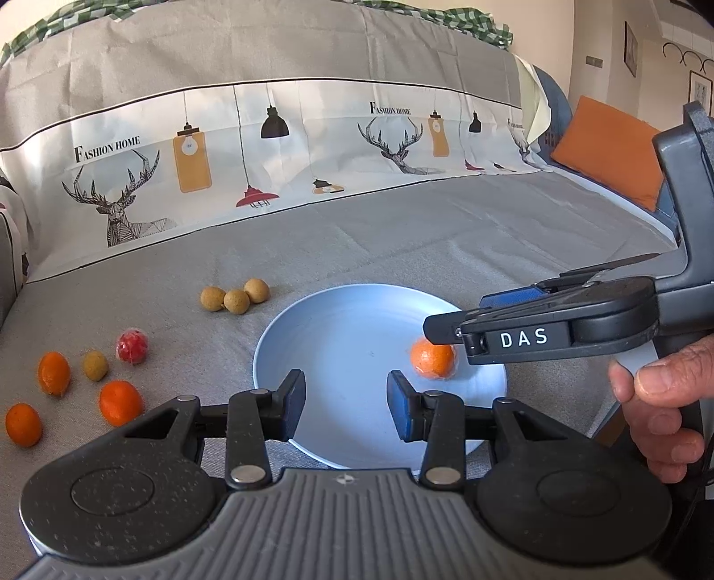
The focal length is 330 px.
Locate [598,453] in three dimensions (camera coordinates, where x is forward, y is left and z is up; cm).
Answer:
(5.6, -5.9, -3.7)

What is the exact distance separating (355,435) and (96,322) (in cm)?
30.8

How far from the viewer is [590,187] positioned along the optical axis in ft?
2.955

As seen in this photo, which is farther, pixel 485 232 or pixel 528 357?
pixel 485 232

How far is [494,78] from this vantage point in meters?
0.859

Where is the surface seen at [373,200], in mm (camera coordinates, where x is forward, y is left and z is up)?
(588, -43, 177)

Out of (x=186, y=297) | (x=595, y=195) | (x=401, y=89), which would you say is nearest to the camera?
(x=186, y=297)

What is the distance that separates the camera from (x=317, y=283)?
377 mm

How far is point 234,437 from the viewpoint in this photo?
0.073m

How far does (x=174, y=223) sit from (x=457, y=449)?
1.795ft

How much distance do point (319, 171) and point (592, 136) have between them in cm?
123.8

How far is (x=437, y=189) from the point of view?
0.665m

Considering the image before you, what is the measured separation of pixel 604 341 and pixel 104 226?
634mm

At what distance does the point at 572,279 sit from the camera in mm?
180

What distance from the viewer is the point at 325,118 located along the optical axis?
24.74 inches

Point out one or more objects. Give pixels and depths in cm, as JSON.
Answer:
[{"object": "blue plate", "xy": [339, 326], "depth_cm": 31.1}]

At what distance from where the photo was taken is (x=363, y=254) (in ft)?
1.423

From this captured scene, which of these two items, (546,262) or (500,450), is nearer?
(500,450)
